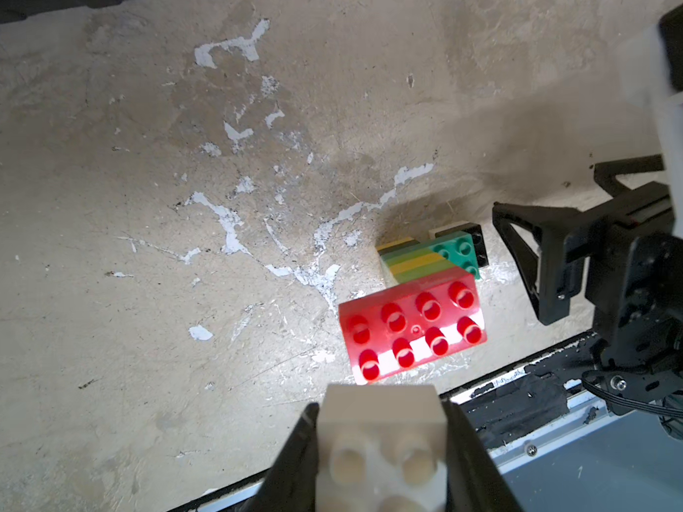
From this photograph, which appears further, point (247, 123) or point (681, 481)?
point (681, 481)

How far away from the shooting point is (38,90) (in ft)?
0.854

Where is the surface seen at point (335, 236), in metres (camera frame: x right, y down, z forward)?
(-0.003, -0.016, 0.277)

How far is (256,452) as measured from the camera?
0.308m

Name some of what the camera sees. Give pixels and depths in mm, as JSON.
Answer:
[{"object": "white lego brick", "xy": [382, 451], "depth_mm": 78}, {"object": "red brick", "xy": [410, 330], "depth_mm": 148}]

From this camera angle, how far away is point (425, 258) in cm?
19.6

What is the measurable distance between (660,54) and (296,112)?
0.222 m

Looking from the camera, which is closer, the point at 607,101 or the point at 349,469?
the point at 349,469

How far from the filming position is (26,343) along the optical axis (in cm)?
29.1

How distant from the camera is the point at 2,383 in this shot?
0.296 metres

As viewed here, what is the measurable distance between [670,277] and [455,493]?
15.2 cm

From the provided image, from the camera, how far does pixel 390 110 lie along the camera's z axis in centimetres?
26.1

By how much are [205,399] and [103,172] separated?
0.183 metres

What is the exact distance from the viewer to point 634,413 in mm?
302

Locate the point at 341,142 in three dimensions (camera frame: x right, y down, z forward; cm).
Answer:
(0.1, -8.6, 26.5)

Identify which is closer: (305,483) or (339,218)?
(305,483)

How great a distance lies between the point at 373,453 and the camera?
0.255 ft

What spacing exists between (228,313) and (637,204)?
0.283 meters
